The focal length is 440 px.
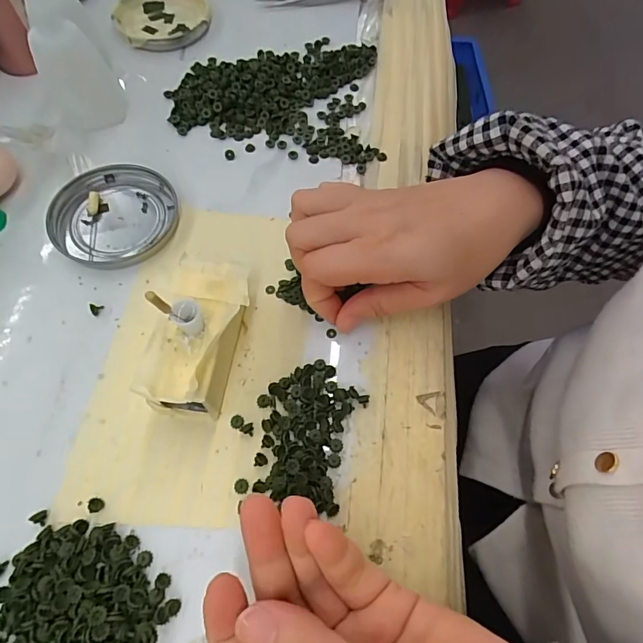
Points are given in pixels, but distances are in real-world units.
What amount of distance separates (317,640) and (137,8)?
19.13 inches

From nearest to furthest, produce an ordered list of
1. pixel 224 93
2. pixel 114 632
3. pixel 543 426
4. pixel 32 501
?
1. pixel 114 632
2. pixel 32 501
3. pixel 543 426
4. pixel 224 93

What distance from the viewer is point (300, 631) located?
0.494 ft

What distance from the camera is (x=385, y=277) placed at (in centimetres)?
23.1

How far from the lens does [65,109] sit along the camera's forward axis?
1.078 feet

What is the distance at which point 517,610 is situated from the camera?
11.35 inches

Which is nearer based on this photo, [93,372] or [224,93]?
[93,372]

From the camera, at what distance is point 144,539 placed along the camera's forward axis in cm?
21.8

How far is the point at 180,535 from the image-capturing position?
219mm

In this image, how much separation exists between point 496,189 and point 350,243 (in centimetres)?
8.5

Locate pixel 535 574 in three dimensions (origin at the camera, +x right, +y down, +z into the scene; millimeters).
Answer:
(144, 170, 288)

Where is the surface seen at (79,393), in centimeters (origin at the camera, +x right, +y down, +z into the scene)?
(-13.3, 4.0, 25.2)

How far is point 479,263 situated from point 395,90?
0.665 feet

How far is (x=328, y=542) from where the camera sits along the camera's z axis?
0.157m

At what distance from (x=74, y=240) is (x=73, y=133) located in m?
0.099

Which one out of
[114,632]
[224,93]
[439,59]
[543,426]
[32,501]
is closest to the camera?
[114,632]

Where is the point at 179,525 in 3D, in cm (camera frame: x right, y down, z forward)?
(-6.9, 10.0, 22.1)

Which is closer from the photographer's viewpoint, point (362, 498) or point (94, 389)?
point (362, 498)

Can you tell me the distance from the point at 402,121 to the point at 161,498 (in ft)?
0.991

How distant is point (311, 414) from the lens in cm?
24.0

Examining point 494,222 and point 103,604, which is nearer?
point 103,604

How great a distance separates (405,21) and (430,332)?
0.980ft

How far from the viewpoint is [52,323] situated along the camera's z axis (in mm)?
271
